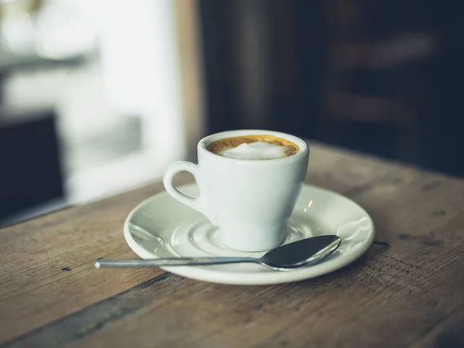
Q: What is the direct line distance between the spot at pixel (x=17, y=232) and the white saucer @ (x=203, y=240)?
A: Roughly 11.9cm.
Q: How far from the metal teaspoon @ (x=270, y=258) is the cup rim @ (x=257, y=132)?
A: Roughly 9.6cm.
Q: So how far away from us is the spot at pixel (x=162, y=288) in this picture?
A: Roughly 41.7cm.
Q: Give the depth of the white saucer @ (x=203, y=240) relative to the camera.
A: Roughly 46.4cm.
Q: Order the metal teaspoon @ (x=270, y=258) and the spot at pixel (x=17, y=232) by distance to the camera: which is closest?
A: The metal teaspoon @ (x=270, y=258).
Q: please estimate depth for the spoon handle @ (x=169, y=261)
A: Roughly 41.4cm.
Q: The spot at pixel (x=401, y=276) — depth?
A: Roughly 42.8cm.
